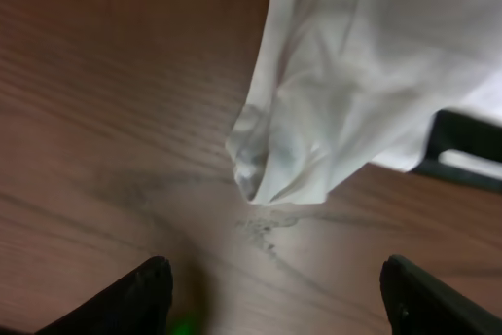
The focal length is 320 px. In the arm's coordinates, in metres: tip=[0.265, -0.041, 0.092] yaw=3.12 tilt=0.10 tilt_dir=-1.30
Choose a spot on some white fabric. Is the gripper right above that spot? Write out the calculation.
White fabric: at (382, 53)
Spot straight below the gripper: (280, 177)
Offset right in the image ≈ 0.051 m
Offset up in the image ≈ 0.060 m
Image right, in the arm's axes = (cos(yaw), sin(yaw)) = (cos(3.12), sin(3.12)) = (-1.000, 0.022)
Image up, in the arm's axes = (-sin(yaw), cos(yaw)) = (-0.022, -1.000)
Move = offset right · image right + offset up · image up = 0.051 · (-1.000, 0.022) + 0.060 · (-0.022, -1.000) = (-0.052, -0.059) m
New position = tip + move = (0.265, -0.041) + (-0.052, -0.059) = (0.213, -0.100) m
Length of the move = √((-0.052)² + (-0.059)²) = 0.079 m
Lined up (within 0.02 m)? 0.079 ≥ 0.02, so no
